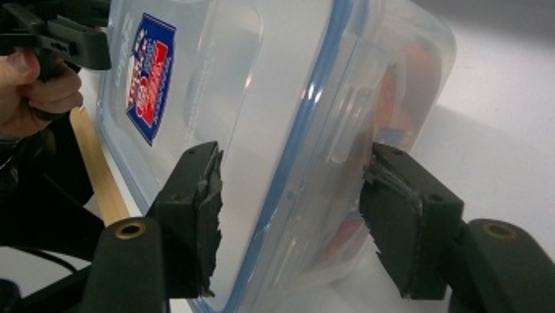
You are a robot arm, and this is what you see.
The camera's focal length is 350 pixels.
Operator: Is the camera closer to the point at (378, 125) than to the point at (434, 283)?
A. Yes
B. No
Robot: B
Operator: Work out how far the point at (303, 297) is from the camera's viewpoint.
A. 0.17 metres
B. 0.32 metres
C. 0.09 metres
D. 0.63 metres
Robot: A
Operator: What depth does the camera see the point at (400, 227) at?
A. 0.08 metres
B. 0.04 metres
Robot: A
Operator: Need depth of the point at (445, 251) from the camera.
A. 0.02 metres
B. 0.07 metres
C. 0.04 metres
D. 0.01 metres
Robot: B
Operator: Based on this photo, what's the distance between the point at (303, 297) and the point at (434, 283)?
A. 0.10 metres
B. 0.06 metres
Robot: A
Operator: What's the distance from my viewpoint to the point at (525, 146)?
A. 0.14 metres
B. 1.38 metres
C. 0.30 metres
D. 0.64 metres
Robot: A
